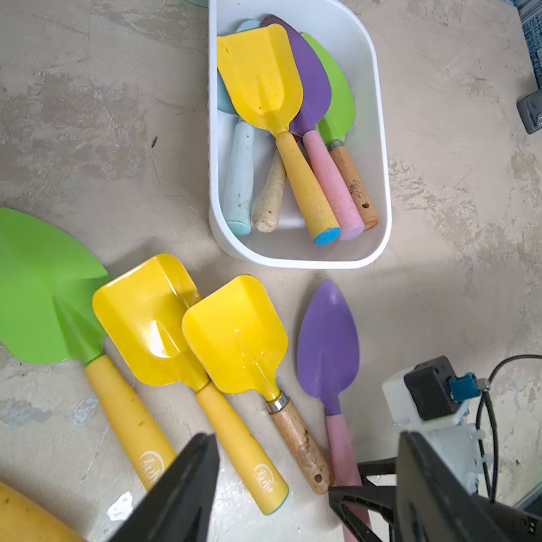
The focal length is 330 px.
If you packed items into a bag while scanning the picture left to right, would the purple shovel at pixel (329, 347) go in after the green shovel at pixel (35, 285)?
Yes
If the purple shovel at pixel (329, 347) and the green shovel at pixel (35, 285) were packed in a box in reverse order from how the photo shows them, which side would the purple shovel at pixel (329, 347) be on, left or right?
Left
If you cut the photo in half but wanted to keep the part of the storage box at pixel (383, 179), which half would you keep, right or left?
Right
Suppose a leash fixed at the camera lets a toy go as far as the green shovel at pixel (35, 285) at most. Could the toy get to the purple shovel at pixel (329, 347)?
No
